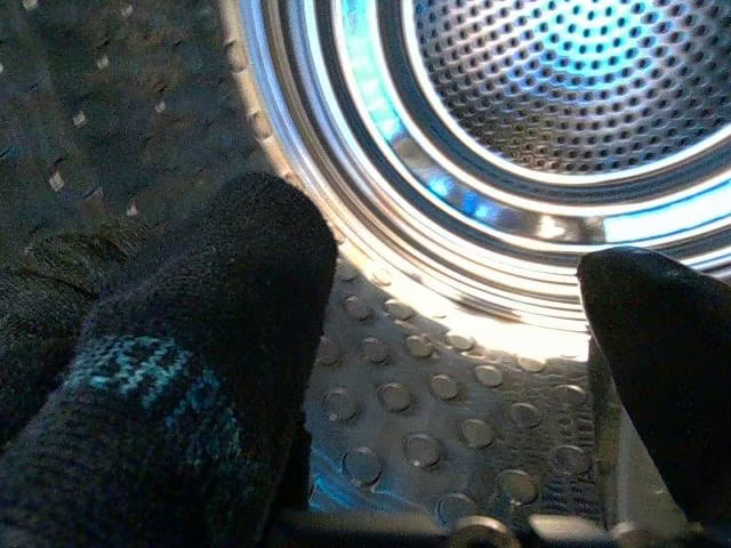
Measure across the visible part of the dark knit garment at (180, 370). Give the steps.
Real size ≈ 3.2 cm
Endpoints: (77, 346), (302, 399)
Apparent size = √((302 - 77)² + (399 - 346)²) = 231 px
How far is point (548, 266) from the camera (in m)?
0.429
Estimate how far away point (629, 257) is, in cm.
9.5
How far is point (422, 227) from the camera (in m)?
0.456
